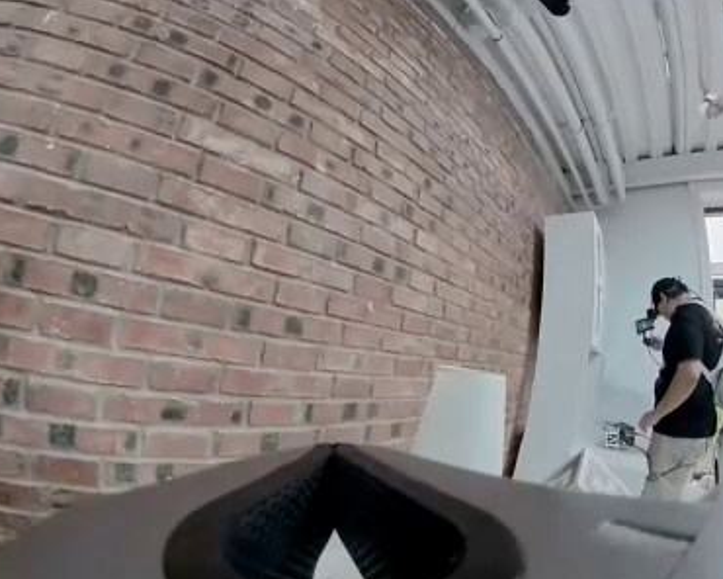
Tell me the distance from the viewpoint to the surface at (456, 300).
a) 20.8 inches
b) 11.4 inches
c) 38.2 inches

c

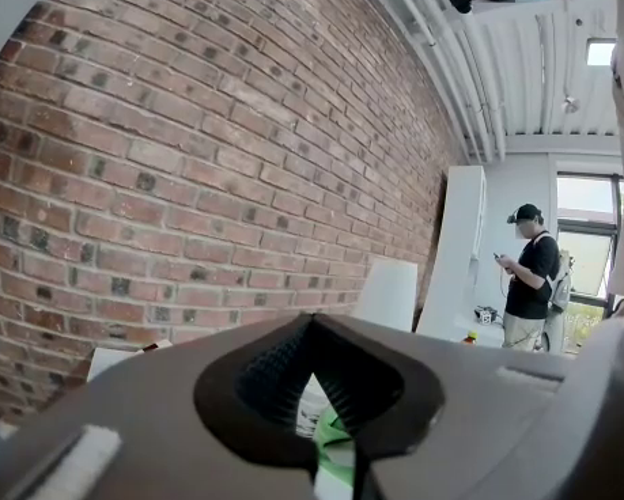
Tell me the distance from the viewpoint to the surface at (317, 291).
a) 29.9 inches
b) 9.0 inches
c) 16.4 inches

a

